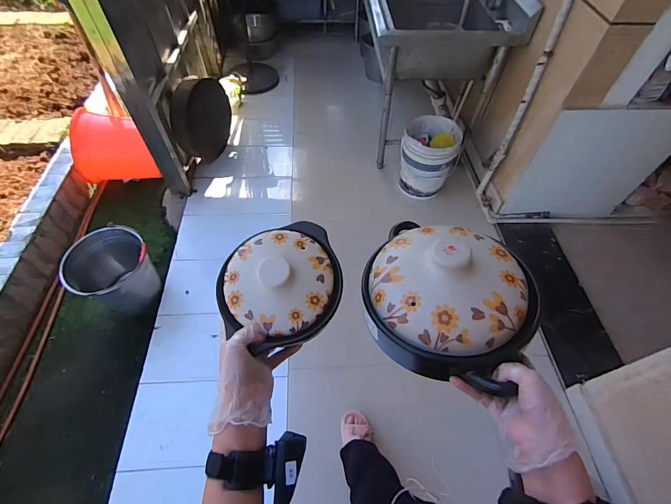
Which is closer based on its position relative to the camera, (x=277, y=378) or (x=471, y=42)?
(x=277, y=378)

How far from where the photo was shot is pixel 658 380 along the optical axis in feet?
3.292

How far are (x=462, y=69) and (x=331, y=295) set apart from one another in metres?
1.655

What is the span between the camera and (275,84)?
2.527 meters

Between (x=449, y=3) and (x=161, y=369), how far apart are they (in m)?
2.622

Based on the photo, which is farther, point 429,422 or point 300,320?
point 429,422

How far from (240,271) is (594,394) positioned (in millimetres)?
1391

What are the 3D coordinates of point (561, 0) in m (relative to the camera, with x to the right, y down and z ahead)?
(0.837, -0.931, 1.269)

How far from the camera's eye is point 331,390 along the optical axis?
1.532 m

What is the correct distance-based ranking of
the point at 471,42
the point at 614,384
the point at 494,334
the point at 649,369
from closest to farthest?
1. the point at 494,334
2. the point at 649,369
3. the point at 614,384
4. the point at 471,42

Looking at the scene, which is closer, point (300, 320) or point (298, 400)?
point (300, 320)

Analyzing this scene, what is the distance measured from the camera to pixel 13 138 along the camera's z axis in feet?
6.129

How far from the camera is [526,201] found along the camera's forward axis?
5.708 ft

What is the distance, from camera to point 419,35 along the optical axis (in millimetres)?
1498

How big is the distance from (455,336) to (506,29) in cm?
164.0

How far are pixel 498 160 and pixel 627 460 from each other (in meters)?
1.273

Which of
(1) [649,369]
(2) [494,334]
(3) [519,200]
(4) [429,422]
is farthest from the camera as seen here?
(3) [519,200]

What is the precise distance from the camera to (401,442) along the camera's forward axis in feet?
4.695

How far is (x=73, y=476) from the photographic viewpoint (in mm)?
1196

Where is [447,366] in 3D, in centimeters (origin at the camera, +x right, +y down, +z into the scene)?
(14.4, 14.8, 44.2)

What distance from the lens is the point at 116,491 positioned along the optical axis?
1139 millimetres

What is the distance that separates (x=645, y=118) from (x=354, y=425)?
168.6 cm

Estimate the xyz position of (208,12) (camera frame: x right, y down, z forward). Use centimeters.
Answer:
(-86.5, -163.1, 233.5)
